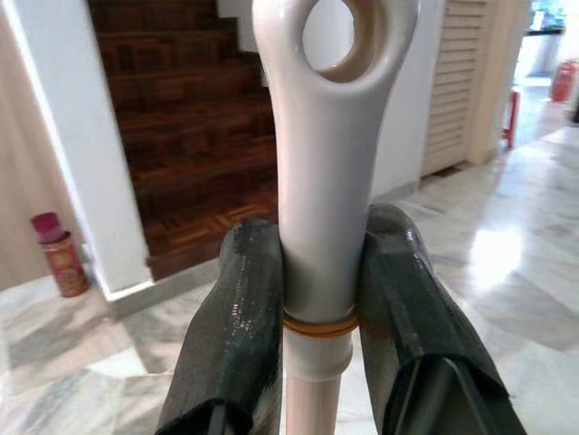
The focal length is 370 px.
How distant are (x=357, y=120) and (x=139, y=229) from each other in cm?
116.0

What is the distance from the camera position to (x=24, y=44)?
0.847 metres

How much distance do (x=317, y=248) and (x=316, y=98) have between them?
3.1cm

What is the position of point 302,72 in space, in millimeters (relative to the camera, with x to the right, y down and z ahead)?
(1, -24, 62)

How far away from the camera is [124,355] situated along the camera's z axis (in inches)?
41.68

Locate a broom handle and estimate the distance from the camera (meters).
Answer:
[329,135], 0.069 meters

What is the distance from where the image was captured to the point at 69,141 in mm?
927

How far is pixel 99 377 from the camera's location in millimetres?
995

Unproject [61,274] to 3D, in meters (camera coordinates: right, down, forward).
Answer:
(-0.798, 0.198, 1.256)

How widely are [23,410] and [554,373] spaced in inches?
53.40

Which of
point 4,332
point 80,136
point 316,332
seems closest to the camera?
point 316,332

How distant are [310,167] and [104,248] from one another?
3.799 ft

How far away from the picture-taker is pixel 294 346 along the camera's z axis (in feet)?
0.320

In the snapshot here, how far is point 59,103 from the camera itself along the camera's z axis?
0.897 m

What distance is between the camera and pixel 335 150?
7.1cm

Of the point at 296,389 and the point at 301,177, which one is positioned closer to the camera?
the point at 301,177

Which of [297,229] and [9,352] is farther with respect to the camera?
[9,352]

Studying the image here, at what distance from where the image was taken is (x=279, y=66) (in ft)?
0.209
